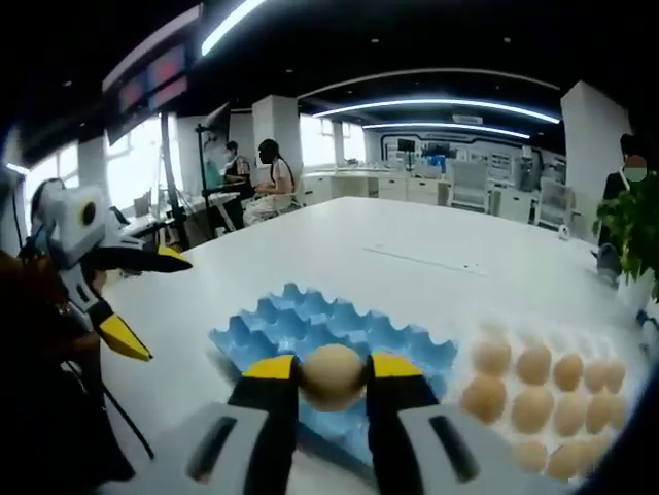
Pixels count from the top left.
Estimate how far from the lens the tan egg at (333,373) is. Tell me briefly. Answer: The camera is 0.1 m from the tan egg at (333,373).
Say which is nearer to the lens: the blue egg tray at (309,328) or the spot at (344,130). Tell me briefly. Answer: The nearer one is the blue egg tray at (309,328).
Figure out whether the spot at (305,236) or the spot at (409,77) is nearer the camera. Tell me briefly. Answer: It looks like the spot at (305,236) is nearer.
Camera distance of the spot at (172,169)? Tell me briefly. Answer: The camera is 0.6 m from the spot at (172,169).
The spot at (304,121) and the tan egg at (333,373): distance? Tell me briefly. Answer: About 6.1 m, straight-line.
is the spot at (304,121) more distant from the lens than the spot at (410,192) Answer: Yes.
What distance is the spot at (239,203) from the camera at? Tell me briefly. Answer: Somewhere near 2.2 m.
